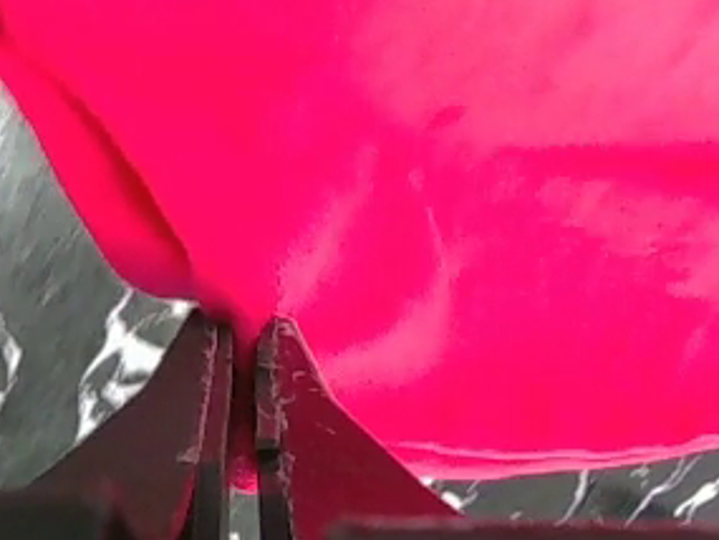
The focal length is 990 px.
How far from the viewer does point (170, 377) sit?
4.53 inches

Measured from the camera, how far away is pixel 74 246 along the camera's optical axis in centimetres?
23.7

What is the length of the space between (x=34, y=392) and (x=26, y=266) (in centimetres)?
3.7

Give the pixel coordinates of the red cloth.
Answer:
(510, 21)

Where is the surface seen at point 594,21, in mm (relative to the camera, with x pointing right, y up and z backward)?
(70, 75, -298)

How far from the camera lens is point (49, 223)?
230 millimetres

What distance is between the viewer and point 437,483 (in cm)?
8.5

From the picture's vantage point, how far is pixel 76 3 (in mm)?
204

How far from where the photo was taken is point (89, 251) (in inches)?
9.44

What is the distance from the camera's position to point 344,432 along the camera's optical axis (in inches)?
3.78

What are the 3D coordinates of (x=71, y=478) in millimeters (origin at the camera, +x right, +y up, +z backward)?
(-24, -17, -81)

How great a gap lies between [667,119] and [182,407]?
26.2cm

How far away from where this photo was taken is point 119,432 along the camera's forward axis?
0.092m
